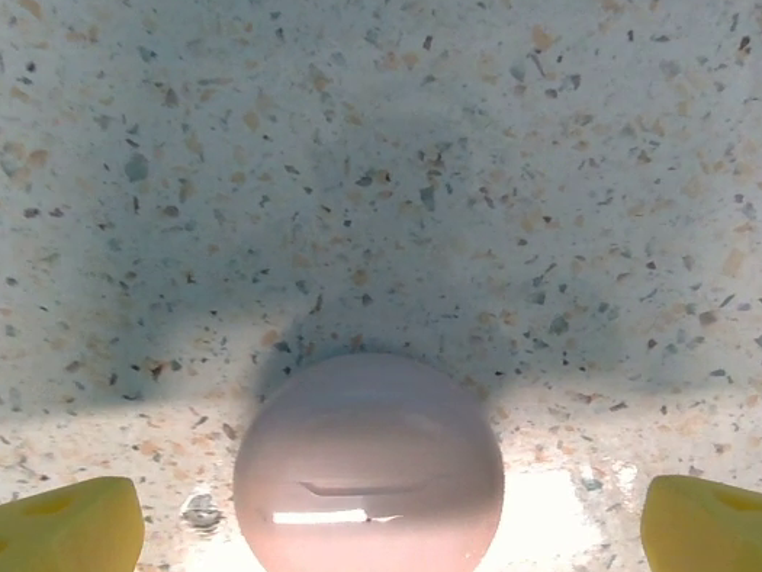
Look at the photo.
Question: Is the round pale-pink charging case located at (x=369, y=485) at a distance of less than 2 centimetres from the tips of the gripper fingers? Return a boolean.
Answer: True

